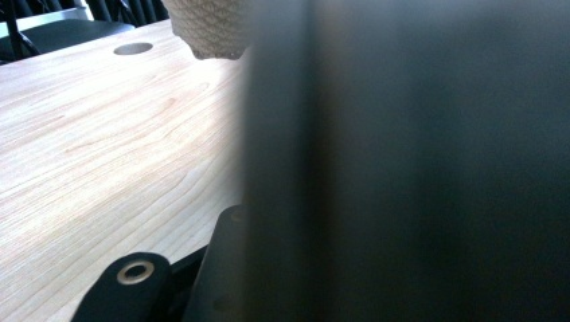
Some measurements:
Between the spot at pixel <209, 171> and the spot at pixel <140, 132>, which is nearer the lens? The spot at pixel <209, 171>.
How far into the scene is the spot at pixel <129, 82>, counting from the camera? 12.0 inches.
The spot at pixel <39, 262> closer than the spot at pixel <152, 47>? Write 1 for yes and 0 for no. 1
What's the z-distance of the spot at pixel <19, 218> from the camera? 6.6 inches.
what is distance of the spot at pixel <139, 129> to the camera 9.3 inches.
